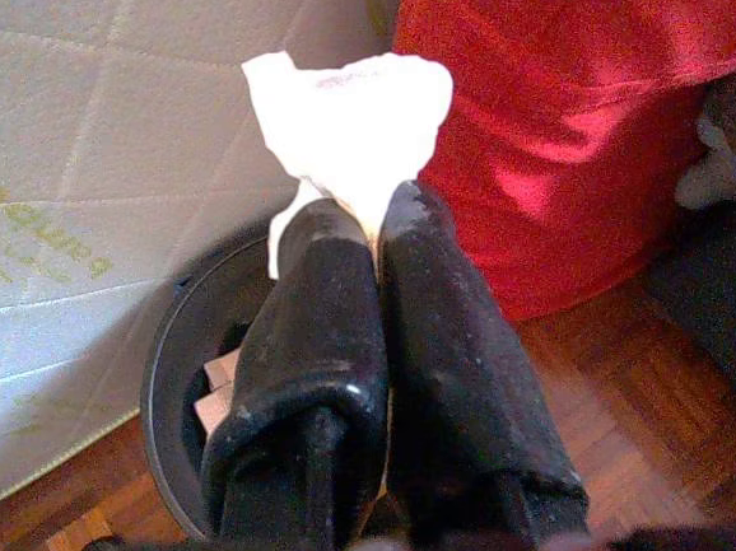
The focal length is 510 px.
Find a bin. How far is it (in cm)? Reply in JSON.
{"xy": [185, 378], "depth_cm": 45.3}
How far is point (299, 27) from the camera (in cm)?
28.6
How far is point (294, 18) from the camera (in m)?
0.279
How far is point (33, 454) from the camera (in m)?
0.557
